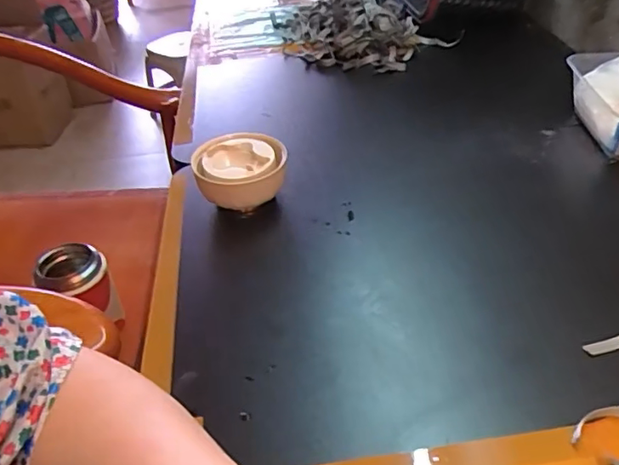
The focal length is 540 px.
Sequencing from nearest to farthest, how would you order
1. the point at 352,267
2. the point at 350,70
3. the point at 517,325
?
the point at 517,325, the point at 352,267, the point at 350,70

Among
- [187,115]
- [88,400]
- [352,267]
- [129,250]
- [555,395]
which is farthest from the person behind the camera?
[129,250]

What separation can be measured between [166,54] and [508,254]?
203.2cm

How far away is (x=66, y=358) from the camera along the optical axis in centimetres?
33.6

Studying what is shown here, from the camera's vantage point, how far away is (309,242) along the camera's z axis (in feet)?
1.69

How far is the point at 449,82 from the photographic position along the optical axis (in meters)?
0.81

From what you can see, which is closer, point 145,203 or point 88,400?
point 88,400

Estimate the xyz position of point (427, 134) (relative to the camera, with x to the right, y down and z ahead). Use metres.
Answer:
(0.148, -0.123, 0.674)

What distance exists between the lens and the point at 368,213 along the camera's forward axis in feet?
1.77

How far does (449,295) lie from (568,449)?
14.2cm

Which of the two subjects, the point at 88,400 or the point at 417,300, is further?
the point at 417,300

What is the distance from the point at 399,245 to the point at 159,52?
198.3 cm

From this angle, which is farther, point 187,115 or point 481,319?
point 187,115

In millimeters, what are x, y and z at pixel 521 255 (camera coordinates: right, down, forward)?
(191, 20, 479)

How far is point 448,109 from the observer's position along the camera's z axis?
731 mm

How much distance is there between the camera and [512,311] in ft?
1.40

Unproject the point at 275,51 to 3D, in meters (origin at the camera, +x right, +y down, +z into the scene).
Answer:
(-0.055, -0.298, 0.905)

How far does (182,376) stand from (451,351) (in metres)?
0.20

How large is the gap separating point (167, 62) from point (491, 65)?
1.63 metres

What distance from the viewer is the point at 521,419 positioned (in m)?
0.35

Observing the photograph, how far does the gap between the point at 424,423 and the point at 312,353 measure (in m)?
0.10

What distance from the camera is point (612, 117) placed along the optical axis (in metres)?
0.59

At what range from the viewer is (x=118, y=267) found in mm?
1039
